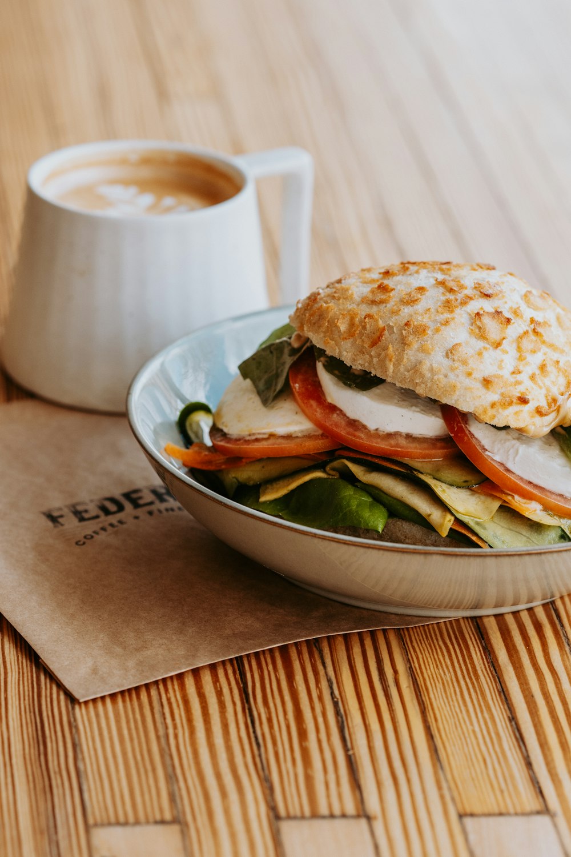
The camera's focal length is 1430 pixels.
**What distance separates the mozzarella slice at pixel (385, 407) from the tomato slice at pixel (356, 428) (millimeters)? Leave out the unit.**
13

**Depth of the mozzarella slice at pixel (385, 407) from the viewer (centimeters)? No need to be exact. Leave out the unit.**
49

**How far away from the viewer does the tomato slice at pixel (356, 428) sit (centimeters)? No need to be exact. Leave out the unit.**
49

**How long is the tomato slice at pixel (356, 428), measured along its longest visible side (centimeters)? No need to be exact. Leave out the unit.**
6

